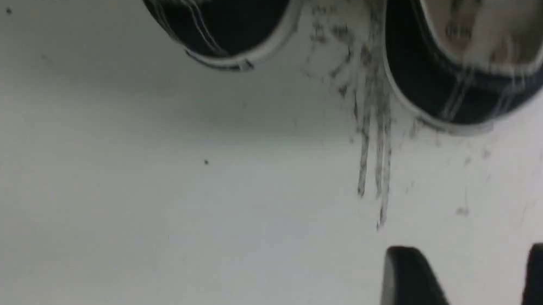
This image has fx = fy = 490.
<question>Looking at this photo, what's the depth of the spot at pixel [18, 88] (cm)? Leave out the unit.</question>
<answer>36</answer>
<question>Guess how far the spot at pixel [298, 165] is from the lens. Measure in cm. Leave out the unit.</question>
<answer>31</answer>
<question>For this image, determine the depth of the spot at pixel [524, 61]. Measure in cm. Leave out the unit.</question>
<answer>18</answer>
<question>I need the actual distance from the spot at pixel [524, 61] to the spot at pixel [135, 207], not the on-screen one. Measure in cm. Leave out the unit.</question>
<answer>25</answer>
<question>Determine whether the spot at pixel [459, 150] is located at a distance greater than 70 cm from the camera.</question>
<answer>no</answer>
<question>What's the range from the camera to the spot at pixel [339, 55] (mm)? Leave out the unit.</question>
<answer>312</answer>
